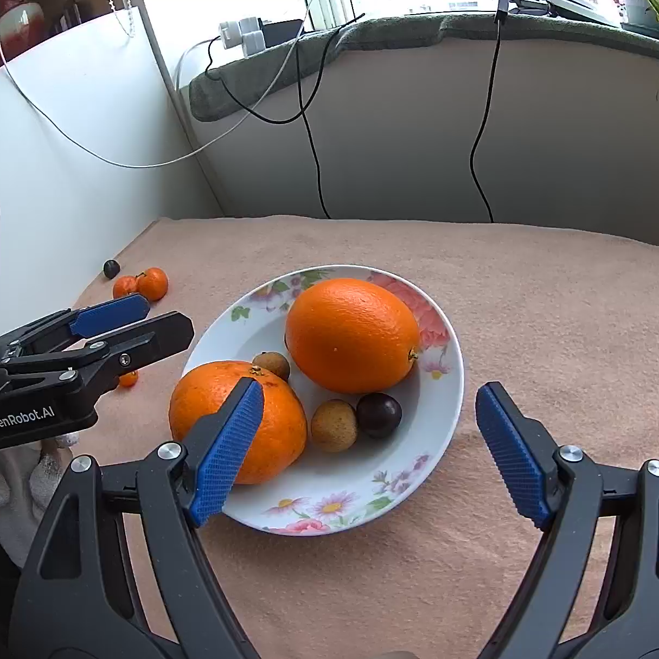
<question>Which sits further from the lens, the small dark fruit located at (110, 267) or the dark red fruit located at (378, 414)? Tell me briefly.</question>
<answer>The small dark fruit sits farther back.</answer>
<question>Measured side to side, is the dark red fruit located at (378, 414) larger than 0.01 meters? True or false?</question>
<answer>True</answer>
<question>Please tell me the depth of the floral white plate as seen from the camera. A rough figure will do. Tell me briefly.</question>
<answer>Depth: 0.15 meters.</answer>
